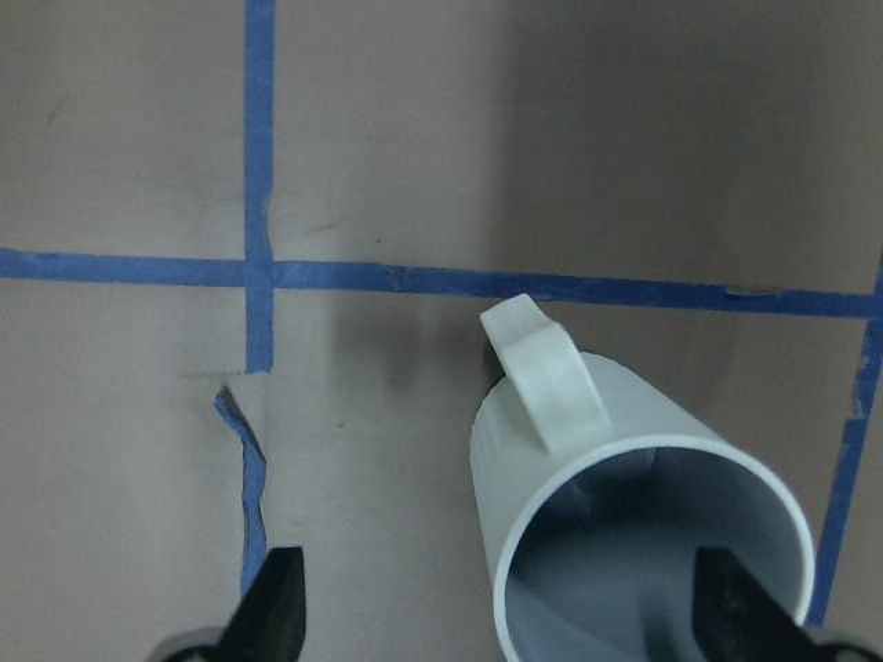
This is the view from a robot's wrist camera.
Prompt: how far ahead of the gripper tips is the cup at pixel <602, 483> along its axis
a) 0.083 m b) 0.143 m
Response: a)

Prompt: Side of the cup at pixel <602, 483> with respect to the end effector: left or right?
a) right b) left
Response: a)

